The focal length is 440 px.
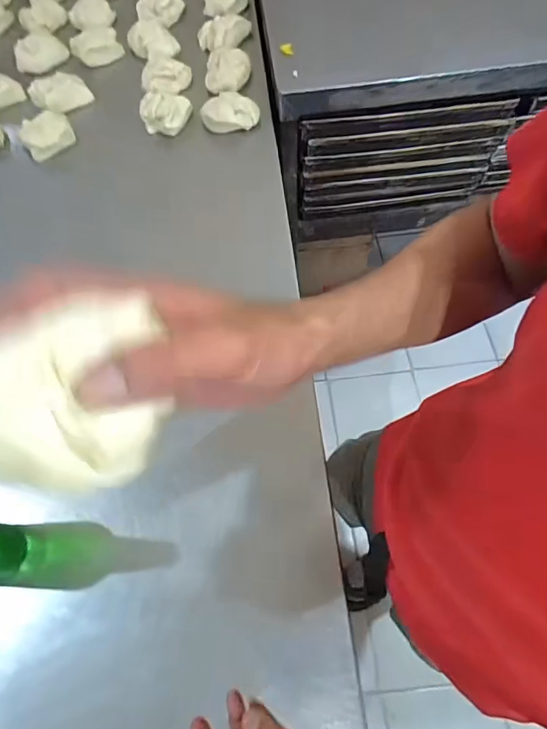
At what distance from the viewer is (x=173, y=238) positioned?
3.615ft

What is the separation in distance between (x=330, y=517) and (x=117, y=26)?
1.07 meters

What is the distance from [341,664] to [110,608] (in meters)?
0.27

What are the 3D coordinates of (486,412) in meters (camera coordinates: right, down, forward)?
(0.143, 0.032, 0.297)

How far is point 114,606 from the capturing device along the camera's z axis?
517 millimetres

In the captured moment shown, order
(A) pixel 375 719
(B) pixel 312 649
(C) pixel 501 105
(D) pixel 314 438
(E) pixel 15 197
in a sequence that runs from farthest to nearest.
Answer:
1. (A) pixel 375 719
2. (E) pixel 15 197
3. (C) pixel 501 105
4. (D) pixel 314 438
5. (B) pixel 312 649

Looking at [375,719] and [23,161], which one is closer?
[23,161]

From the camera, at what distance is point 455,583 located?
0.33m

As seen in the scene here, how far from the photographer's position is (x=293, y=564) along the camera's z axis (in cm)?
55.4

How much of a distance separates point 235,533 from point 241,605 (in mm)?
81

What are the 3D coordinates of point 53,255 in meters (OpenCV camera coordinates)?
(-0.517, -0.256, 1.038)

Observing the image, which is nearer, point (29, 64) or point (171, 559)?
point (171, 559)

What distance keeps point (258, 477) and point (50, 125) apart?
0.74 m

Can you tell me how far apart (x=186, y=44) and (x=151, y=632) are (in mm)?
1054

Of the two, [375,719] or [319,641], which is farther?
[375,719]

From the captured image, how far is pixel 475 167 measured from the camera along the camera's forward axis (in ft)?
3.19

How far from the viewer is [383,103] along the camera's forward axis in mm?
814

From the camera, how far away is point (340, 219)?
1.10 metres

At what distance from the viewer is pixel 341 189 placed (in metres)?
0.99

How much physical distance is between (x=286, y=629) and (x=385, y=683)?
33.86 inches

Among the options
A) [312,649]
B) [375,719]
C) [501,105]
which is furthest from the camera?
[375,719]

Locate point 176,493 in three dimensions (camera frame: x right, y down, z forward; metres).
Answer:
(-0.125, 0.167, 0.571)

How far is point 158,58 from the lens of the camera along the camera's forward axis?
2.838 feet
